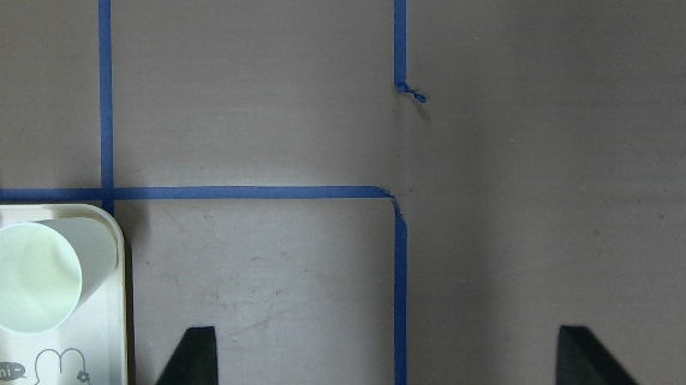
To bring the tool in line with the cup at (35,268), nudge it left.
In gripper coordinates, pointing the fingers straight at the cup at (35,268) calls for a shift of 26.5 cm to the left and 7.8 cm down.
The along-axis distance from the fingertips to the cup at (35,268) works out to 27.4 cm.
